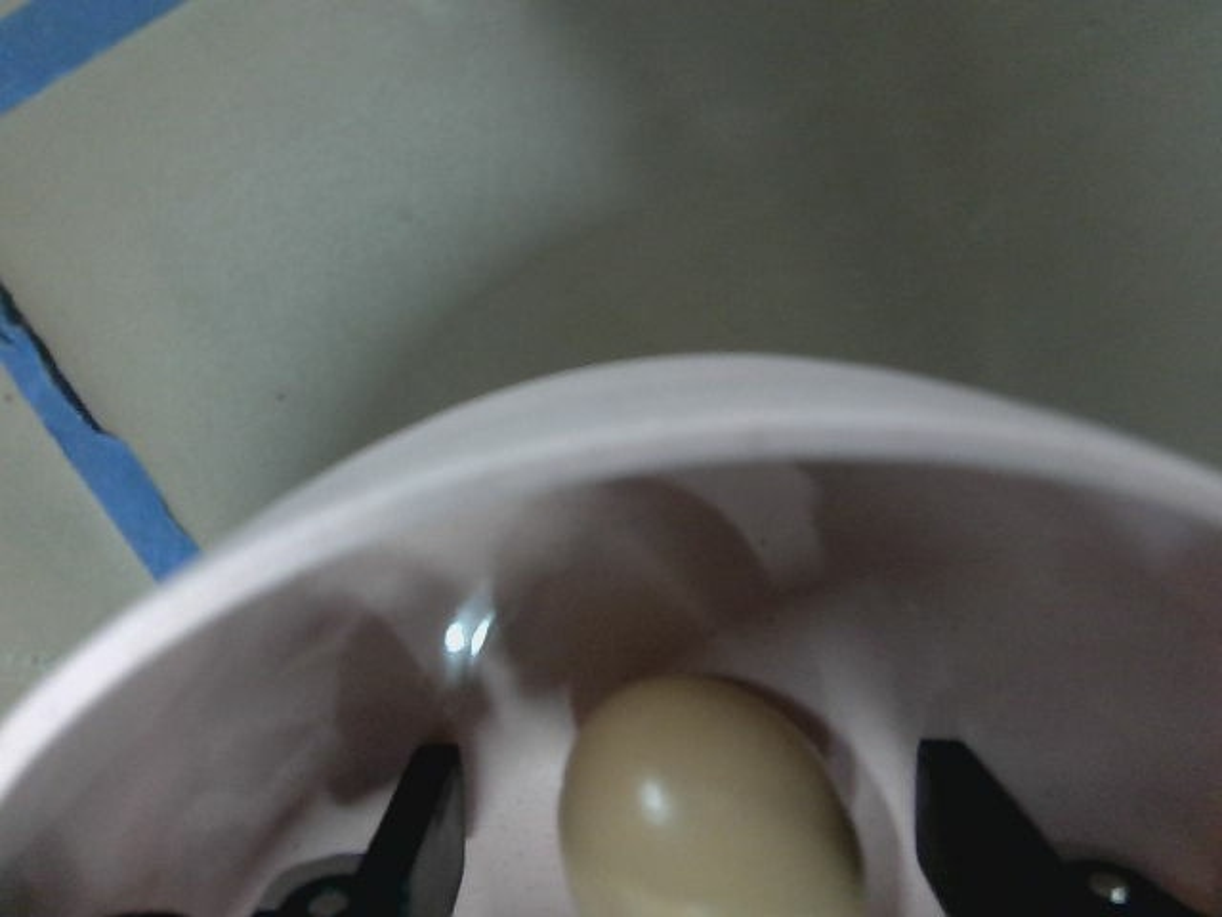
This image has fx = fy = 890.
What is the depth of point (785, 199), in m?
0.129
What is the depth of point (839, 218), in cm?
13.0
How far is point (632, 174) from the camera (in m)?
0.128
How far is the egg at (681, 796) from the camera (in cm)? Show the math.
Physical size: about 4.0 cm
Edges: (562, 796), (835, 796)
Apparent size = 835 - 562 = 273 px
Depth = focal length * physical size / apparent size = 890 * 4.0 / 273 = 13.0 cm
